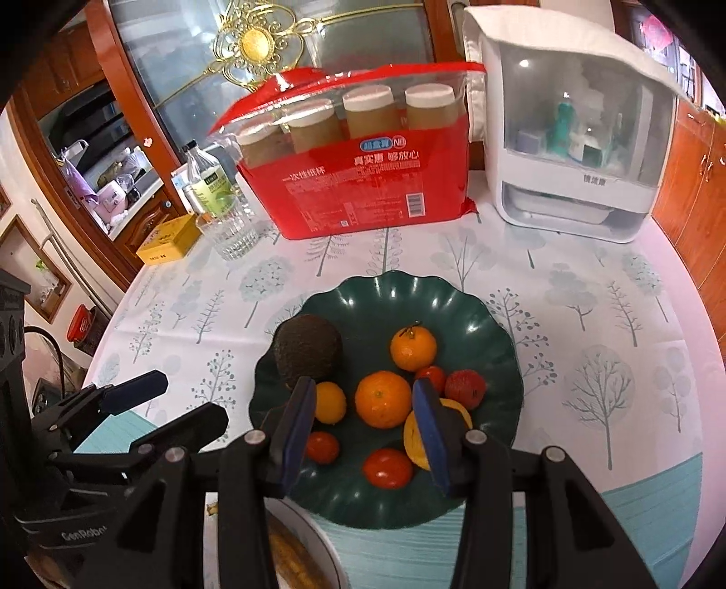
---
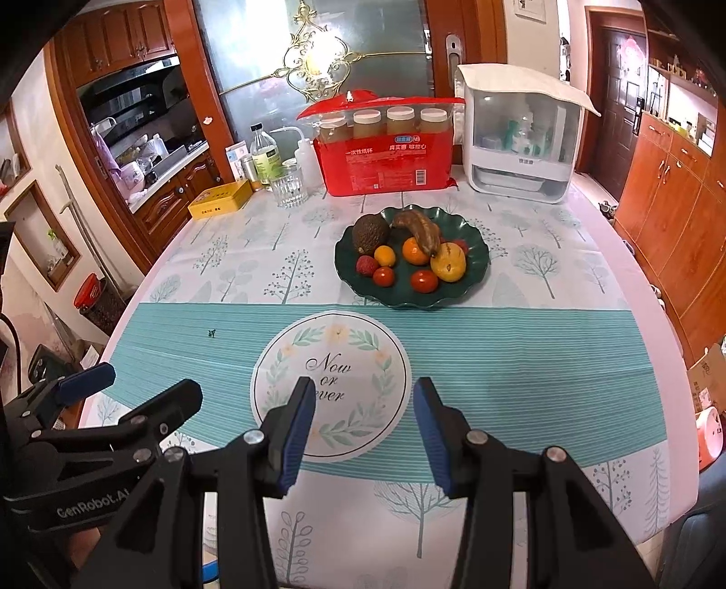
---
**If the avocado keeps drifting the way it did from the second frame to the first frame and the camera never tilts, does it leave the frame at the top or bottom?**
bottom

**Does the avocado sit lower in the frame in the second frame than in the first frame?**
no

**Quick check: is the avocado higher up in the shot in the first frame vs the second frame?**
no

